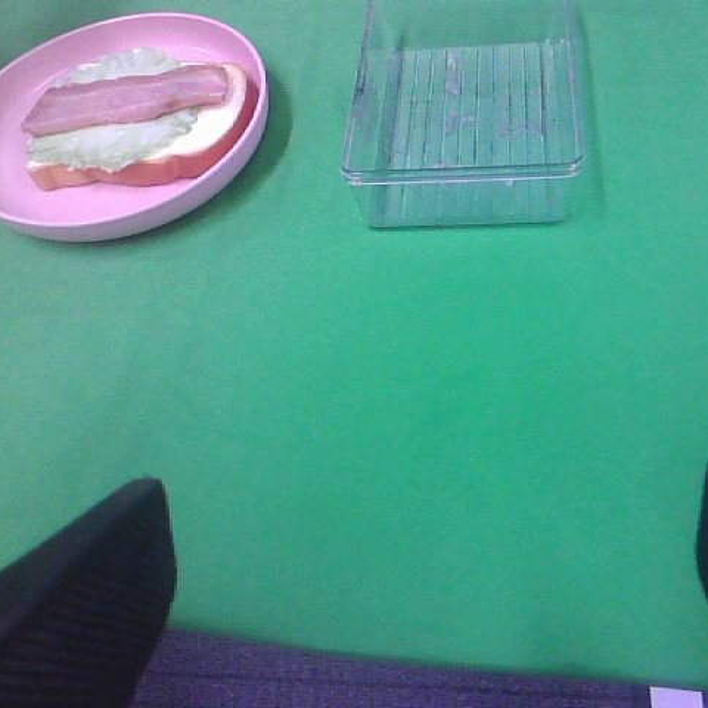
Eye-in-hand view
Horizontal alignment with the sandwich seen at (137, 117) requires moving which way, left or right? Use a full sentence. With respect to the fingers, the sandwich seen at (137, 117) is located on the left.
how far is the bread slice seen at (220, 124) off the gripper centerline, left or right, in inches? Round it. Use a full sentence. Measured left/right from the fingertips, the bread slice seen at (220, 124) sits 5 inches left.
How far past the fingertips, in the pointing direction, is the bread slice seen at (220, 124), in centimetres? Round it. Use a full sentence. The bread slice seen at (220, 124) lies ahead of the gripper tips, along the gripper axis, by 39 centimetres.
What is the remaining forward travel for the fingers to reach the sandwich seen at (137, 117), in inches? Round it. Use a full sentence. The approach-axis offset between the TCP and the sandwich seen at (137, 117) is 16 inches.
